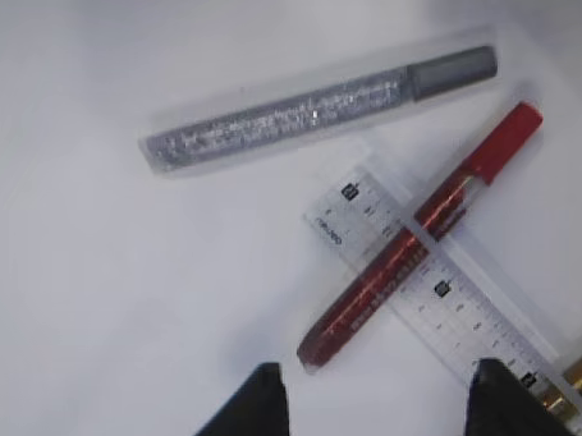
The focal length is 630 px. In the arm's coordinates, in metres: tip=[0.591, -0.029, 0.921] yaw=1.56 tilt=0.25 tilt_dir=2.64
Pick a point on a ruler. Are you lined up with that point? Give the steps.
Ruler: at (463, 299)
Spot straight below the gripper: (331, 249)
Gap right in the picture ≈ 0.051 m
Gap up in the picture ≈ -0.021 m
Picture right, in the arm's axes = (cos(yaw), sin(yaw)) = (cos(1.56), sin(1.56)) = (0.011, 1.000)
Picture up, in the arm's axes = (-sin(yaw), cos(yaw)) = (-1.000, 0.011)
Move = gap right * picture right + gap up * picture up = 0.051 * (0.011, 1.000) + (-0.021) * (-1.000, 0.011) = (0.022, 0.051) m
Target = tip + move = (0.591, -0.029) + (0.022, 0.051) = (0.613, 0.022) m
Distance to move = sqrt(0.022^2 + 0.051^2) = 0.056 m
Lined up (within 0.02 m)? 0.056 >= 0.02, so no
